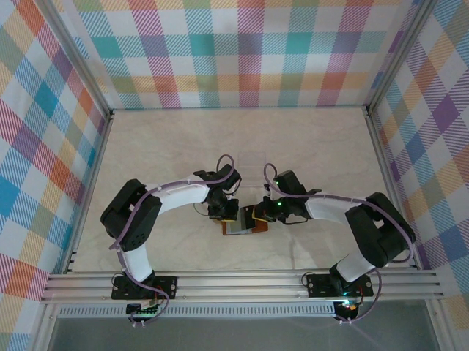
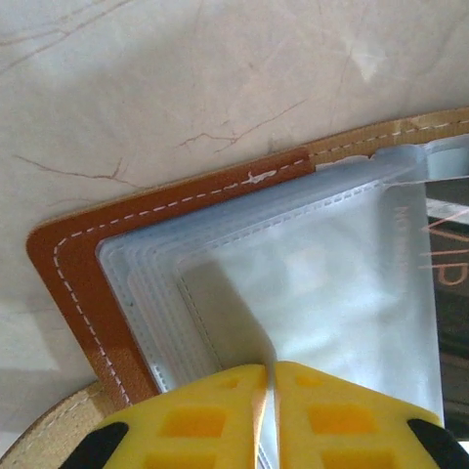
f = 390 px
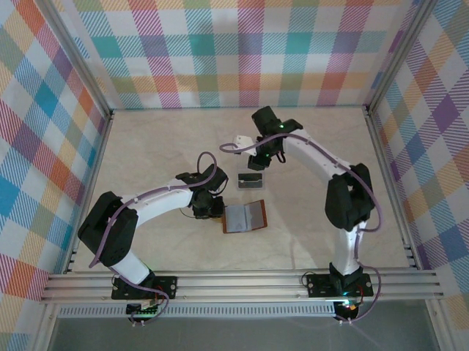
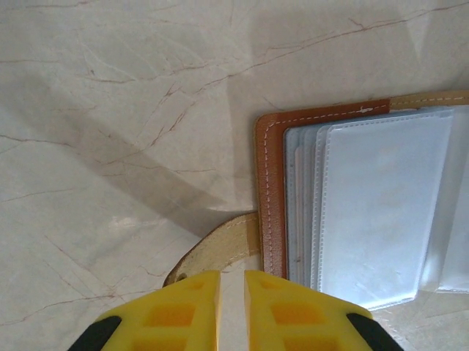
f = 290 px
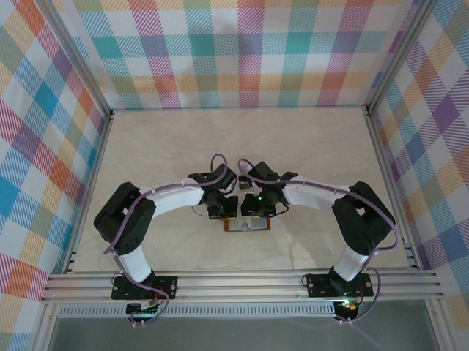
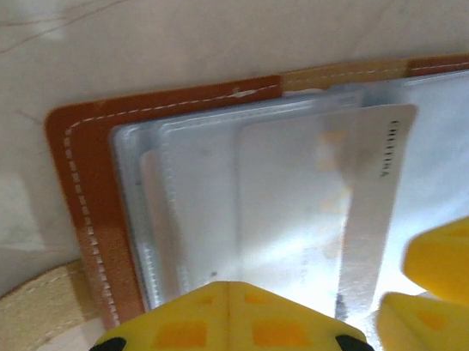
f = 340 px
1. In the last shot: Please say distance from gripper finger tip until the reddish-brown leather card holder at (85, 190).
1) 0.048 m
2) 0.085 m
1
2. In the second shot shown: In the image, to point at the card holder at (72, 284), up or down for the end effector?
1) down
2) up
2
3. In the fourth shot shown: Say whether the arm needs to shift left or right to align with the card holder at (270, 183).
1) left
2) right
2
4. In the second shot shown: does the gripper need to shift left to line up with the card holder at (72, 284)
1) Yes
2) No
1
